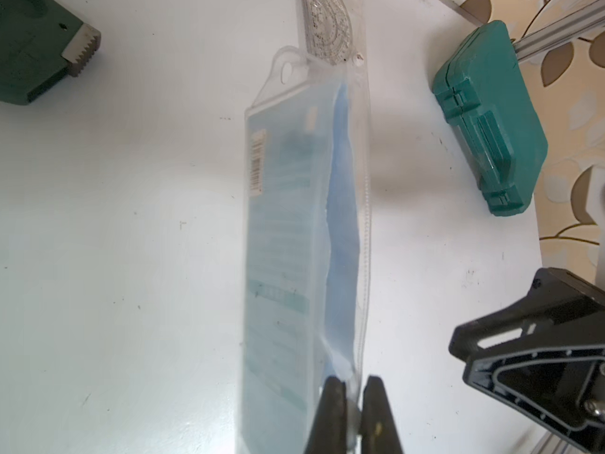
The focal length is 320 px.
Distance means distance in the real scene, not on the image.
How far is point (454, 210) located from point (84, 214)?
0.409 meters

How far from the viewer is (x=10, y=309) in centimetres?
19.9

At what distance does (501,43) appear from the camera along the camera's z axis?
0.433m

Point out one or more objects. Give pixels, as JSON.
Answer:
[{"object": "clear blue ruler-set pouch", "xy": [289, 226]}]

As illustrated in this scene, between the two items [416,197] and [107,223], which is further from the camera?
[416,197]

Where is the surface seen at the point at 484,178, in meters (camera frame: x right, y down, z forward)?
(0.283, -0.070, 0.445)

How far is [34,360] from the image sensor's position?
0.202 meters

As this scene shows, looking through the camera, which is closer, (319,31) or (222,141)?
(222,141)

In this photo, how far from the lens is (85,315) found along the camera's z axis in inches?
8.43

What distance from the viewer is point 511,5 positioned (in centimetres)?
51.4

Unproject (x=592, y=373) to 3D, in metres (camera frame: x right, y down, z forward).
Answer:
(0.157, 0.075, 0.149)

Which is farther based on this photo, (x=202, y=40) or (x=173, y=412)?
(x=202, y=40)

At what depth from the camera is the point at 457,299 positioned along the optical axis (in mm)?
413

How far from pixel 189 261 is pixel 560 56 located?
2.653ft

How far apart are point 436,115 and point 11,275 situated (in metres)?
0.447

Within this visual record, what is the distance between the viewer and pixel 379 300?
0.337 meters

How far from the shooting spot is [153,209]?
0.235m

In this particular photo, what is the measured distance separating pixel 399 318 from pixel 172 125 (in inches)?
11.28
